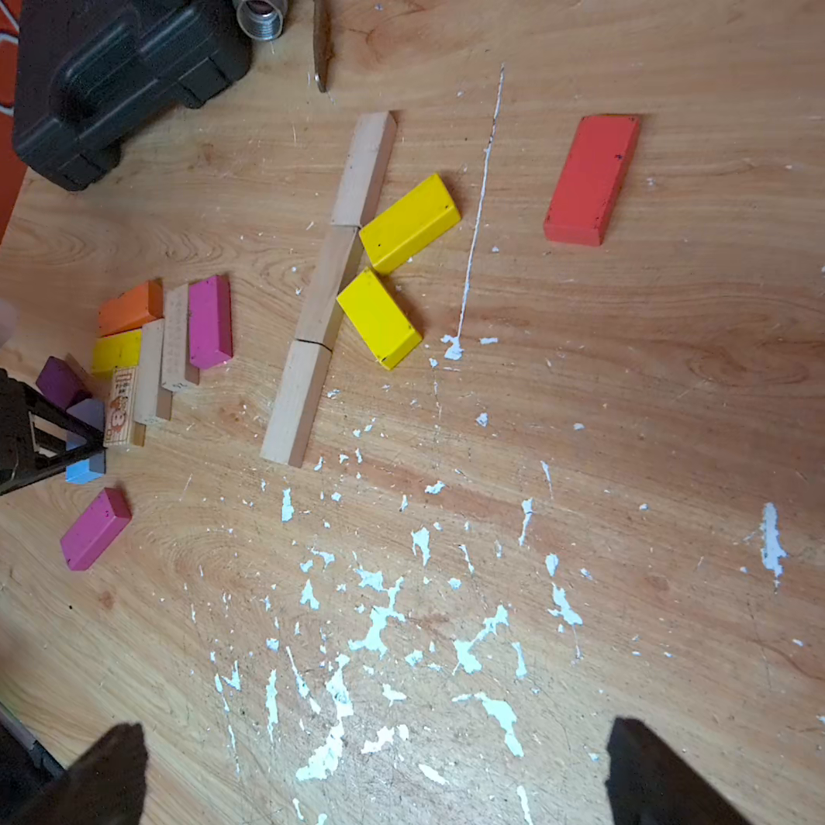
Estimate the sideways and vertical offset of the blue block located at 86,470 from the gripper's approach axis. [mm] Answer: Move 243mm to the left and 115mm down.
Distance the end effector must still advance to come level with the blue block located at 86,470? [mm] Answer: Roughly 314mm.
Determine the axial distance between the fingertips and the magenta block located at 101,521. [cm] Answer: I'd say 27.2cm.
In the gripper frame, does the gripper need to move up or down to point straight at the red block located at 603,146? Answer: Shift up.
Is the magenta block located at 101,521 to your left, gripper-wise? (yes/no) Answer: Yes.
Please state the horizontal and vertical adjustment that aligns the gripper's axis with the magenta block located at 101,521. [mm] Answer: You'd move 215mm to the left and 134mm down.
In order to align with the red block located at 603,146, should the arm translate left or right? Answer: Easy: right.
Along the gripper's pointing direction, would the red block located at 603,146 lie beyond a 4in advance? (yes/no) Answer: Yes.
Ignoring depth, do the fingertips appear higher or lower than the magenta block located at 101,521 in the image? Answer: The fingertips are lower in the image.
